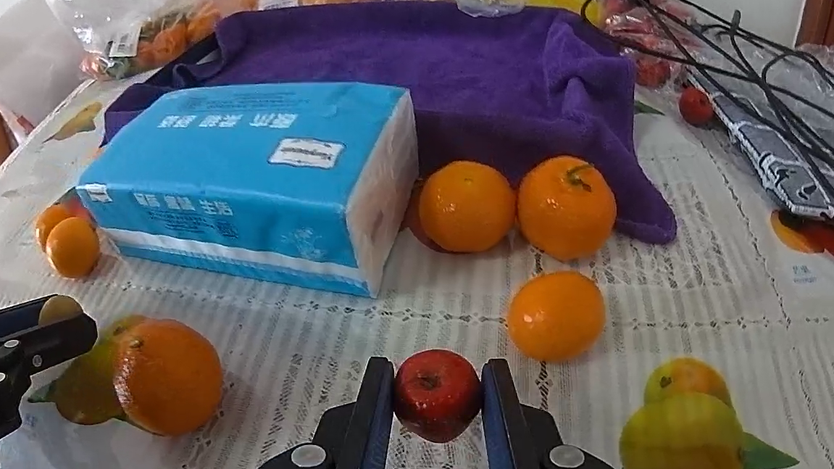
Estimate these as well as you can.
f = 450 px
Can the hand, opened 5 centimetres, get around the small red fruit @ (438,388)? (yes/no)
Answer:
Yes
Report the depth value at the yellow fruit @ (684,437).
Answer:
13.6 centimetres
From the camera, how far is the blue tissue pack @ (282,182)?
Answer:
14.9 centimetres
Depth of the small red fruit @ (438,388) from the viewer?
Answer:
10.4 centimetres
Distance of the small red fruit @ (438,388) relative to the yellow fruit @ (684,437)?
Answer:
10.1 centimetres
